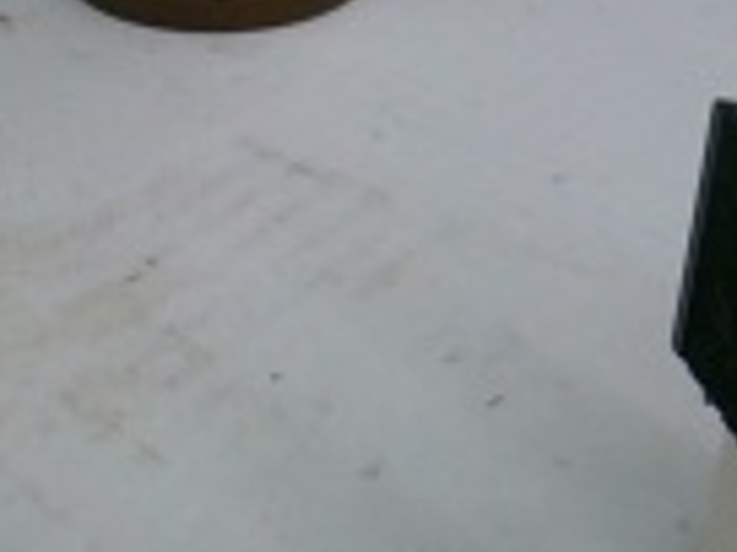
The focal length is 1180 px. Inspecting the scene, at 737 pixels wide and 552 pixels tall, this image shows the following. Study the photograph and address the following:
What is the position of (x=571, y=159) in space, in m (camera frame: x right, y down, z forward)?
(0.052, -0.031, 0.322)

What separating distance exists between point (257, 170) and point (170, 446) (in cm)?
10.2

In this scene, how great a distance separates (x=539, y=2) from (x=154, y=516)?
9.85 inches

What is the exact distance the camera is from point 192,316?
0.260m

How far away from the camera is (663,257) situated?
0.951ft

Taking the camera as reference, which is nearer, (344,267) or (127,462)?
(127,462)

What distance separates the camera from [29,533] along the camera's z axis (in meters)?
0.209

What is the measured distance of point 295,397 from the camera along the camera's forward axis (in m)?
0.242

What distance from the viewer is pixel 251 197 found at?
0.980 feet

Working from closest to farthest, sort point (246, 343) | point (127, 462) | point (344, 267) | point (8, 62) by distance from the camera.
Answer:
point (127, 462), point (246, 343), point (344, 267), point (8, 62)

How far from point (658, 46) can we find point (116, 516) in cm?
24.2

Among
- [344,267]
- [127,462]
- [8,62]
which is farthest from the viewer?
[8,62]

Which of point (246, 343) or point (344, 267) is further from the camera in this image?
point (344, 267)

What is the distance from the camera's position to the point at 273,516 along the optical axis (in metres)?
0.217

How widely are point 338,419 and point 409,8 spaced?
195mm

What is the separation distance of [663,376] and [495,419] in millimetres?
39

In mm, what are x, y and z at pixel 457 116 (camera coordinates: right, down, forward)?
(24, -45, 338)

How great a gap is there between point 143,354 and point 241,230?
50mm

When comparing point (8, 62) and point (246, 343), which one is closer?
point (246, 343)

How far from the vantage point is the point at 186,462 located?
22.5 cm

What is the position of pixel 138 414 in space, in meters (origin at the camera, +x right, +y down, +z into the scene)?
(-0.047, 0.028, 0.235)

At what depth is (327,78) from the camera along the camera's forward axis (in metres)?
0.352

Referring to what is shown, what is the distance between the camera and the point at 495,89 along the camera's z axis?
35.2 centimetres
